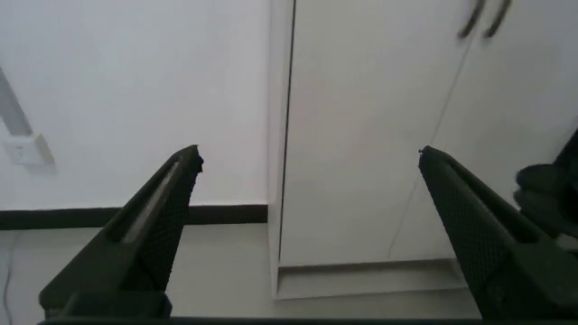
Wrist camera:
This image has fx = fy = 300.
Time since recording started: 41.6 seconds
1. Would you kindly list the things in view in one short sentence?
In view are a white cabinet with dark handles, a white wall with a dark baseboard, a white box-shaped fitting on the wall, a pale floor, a dark object at the right, and two black gripper fingers.
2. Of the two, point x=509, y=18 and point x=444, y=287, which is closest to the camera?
point x=509, y=18
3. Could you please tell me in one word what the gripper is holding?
Nothing
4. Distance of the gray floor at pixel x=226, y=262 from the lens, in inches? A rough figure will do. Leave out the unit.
26
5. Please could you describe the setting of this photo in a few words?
Indoors, in a room with a pale floor
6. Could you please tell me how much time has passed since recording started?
It has been 41.6 seconds since recording started.
